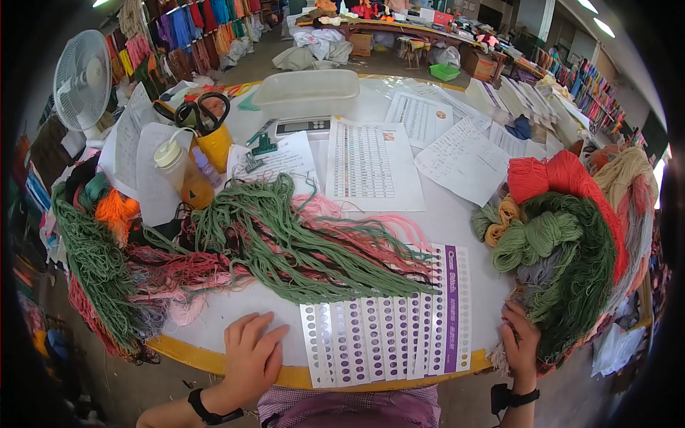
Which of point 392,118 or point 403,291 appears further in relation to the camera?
point 392,118

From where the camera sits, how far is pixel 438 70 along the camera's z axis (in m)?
2.23

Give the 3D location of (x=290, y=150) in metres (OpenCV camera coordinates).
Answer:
(-0.127, -0.156, 0.509)

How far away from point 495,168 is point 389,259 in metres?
0.41

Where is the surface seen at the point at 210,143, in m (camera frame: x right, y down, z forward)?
(-0.297, -0.160, 0.410)

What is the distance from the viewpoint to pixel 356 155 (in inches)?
20.15

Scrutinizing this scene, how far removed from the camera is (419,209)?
435 millimetres

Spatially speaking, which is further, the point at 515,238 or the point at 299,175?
the point at 299,175

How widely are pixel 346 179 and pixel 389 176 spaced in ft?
0.32

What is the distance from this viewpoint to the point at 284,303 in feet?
1.11

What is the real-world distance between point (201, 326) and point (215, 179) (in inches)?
13.06

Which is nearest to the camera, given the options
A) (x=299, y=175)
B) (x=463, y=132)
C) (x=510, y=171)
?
(x=510, y=171)

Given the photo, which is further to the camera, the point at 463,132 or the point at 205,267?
the point at 463,132

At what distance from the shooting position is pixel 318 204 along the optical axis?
1.395 feet

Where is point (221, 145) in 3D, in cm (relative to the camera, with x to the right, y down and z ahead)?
(-28.0, -15.8, 43.3)

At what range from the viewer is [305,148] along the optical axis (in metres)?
0.50

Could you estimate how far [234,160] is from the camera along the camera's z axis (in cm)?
47.7

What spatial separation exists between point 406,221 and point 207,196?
43.9cm

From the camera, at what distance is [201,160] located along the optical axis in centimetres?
40.3

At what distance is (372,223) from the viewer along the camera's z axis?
1.350 ft

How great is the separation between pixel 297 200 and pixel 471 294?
0.39 meters

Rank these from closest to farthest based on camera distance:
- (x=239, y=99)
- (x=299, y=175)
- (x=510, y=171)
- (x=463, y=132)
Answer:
(x=510, y=171) → (x=299, y=175) → (x=463, y=132) → (x=239, y=99)

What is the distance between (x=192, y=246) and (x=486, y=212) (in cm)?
59.9
